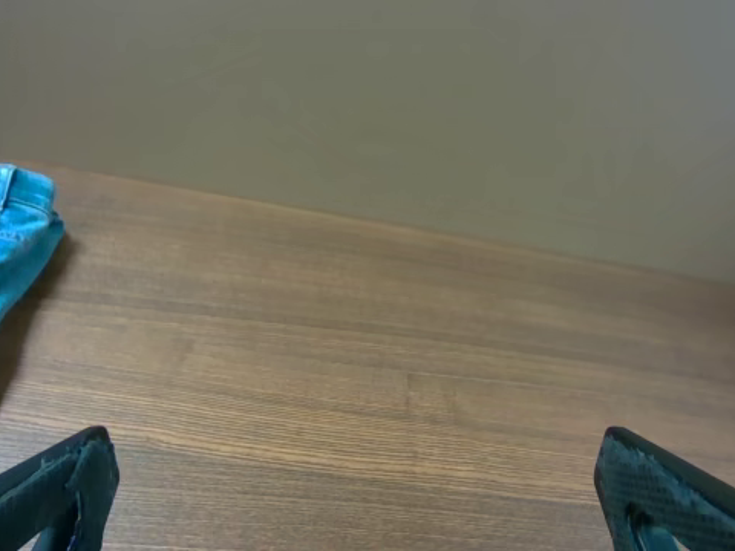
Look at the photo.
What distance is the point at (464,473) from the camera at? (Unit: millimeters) The point at (464,473) sits about 312 mm away.
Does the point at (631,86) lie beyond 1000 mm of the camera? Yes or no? No
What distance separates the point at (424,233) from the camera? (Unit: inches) The point at (424,233) sits about 24.3 in away.
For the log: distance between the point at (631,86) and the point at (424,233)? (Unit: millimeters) I'd say 277 mm.
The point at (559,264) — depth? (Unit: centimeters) Depth: 61.9 cm.
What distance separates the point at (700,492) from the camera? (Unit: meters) I'd estimate 0.069 m.
